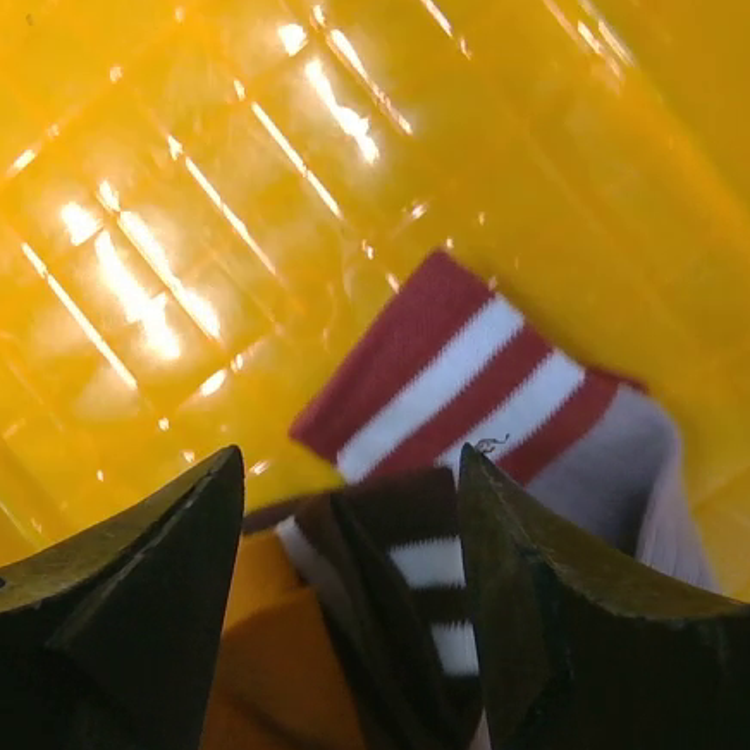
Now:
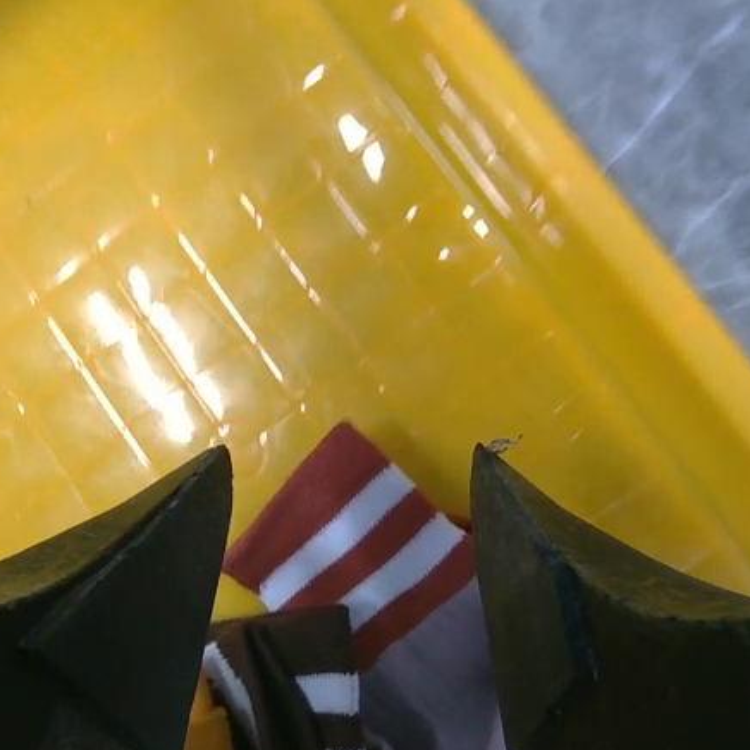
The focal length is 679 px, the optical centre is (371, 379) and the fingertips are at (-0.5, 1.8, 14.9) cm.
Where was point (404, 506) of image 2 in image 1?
[512, 345]
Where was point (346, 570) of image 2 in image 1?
[445, 423]
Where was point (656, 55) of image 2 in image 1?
out of view
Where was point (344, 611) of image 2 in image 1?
[445, 472]
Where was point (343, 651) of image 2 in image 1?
[443, 517]
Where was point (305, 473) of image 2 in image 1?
[389, 320]
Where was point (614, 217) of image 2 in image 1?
out of view
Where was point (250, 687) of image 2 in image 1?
[338, 562]
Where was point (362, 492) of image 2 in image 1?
[459, 334]
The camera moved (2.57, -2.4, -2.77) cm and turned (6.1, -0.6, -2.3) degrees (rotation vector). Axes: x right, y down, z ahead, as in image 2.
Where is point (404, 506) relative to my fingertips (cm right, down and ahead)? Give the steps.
In image 1: (512, 345)
Lens distortion: small
Without the rotation = (512, 345) rotated by (-6.1, 0.6, 2.3) degrees = (519, 423)
Disparity in x = 519 - 404 = 115 px
Pixels from centre = 519 - 371 = 148 px
Depth = (focal length × move right - pixels from centre × move ahead) / disparity = (679 × 2.57 - 148 × (-2.77)) / 115 = (1745.03 - (-409.96)) / 115 = 2154.99 / 115 = 18.7 cm
Right of the camera = (x - centre x) × depth / focal length = (404 - 371) × 18.7 / 679 = 0.9 cm
Down from the camera = (y - centre y) × depth / focal length = (506 - 379) × 18.7 / 679 = 3.5 cm
From the fingertips = (right, down, depth) - fingertips = (0.9, 3.5, 18.7) - (-0.5, 1.8, 14.9) = (1.4, 1.7, 3.8) cm
Between the fingers? no
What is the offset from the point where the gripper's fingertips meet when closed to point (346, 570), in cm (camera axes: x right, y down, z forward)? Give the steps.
In image 1: (445, 423)
Lens distortion: small
Without the rotation = (445, 423) rotated by (-6.1, 0.6, 2.3) degrees = (450, 500)
Disparity in x = 450 - 346 = 104 px
Pixels from centre = 450 - 371 = 79 px
Depth = (focal length × move right - pixels from centre × move ahead) / disparity = (679 × 2.57 - 79 × (-2.77)) / 104 = (1745.03 - (-218.83)) / 104 = 1963.86 / 104 = 18.9 cm
Right of the camera = (x - centre x) × depth / focal length = (346 - 371) × 18.9 / 679 = -0.7 cm
Down from the camera = (y - centre y) × depth / focal length = (570 - 379) × 18.9 / 679 = 5.3 cm
From the fingertips = (right, down, depth) - fingertips = (-0.7, 5.3, 18.9) - (-0.5, 1.8, 14.9) = (-0.2, 3.5, 4.0) cm
Between the fingers? no
